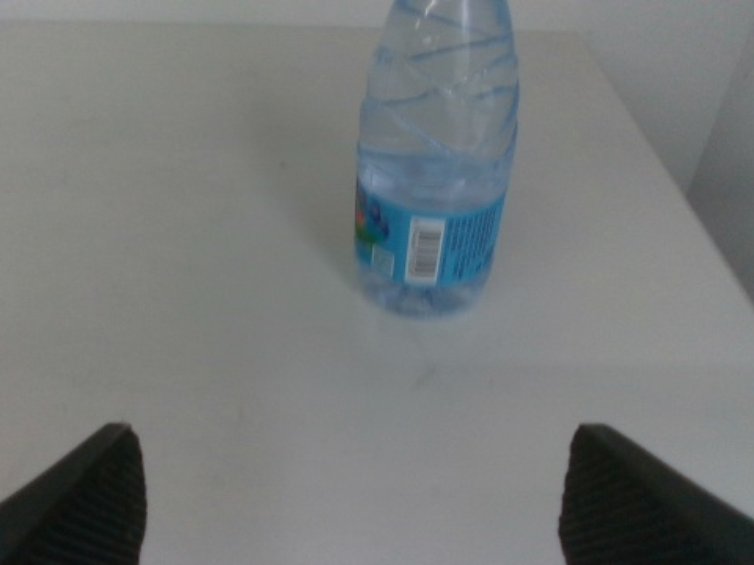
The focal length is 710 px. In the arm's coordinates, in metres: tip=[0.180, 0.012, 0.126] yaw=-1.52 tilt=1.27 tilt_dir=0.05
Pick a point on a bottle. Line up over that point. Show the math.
Bottle: at (435, 173)
Spot straight below the gripper: below the image
Error right in the image ≈ 0.036 m
Error up in the image ≈ 0.163 m
Image right, in the arm's axes = (cos(yaw), sin(yaw)) = (cos(-1.52), sin(-1.52)) = (0.051, -0.999)
Image up, in the arm's axes = (-sin(yaw), cos(yaw)) = (0.999, 0.051)
Move = error right · image right + error up · image up = 0.036 · (0.051, -0.999) + 0.163 · (0.999, 0.051) = (0.165, -0.028) m
New position = tip + move = (0.180, 0.012) + (0.165, -0.028) = (0.345, -0.016) m
Length of the move = √(0.165² + (-0.028)²) = 0.167 m
Lined up to begin with (within 0.02 m)? 0.167 ≥ 0.02, so no
